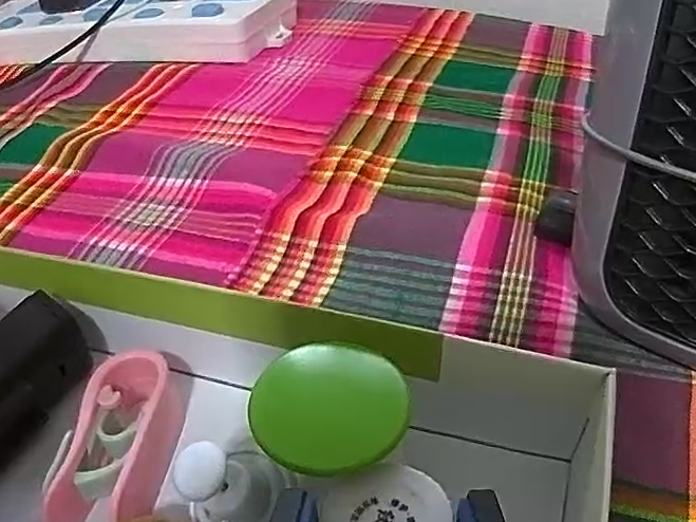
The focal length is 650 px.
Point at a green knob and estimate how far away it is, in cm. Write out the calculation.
Pixel: (328, 407)
Opposite edges: (248, 409), (409, 409)
Size in pixels = 409 - 248 = 161 px
True size ≈ 3.2 cm
Depth = focal length × true size / size in pixels = 650 × 3.2 / 161 = 12.9 cm
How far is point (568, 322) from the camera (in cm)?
18.5
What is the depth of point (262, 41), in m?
0.33
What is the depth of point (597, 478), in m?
0.12
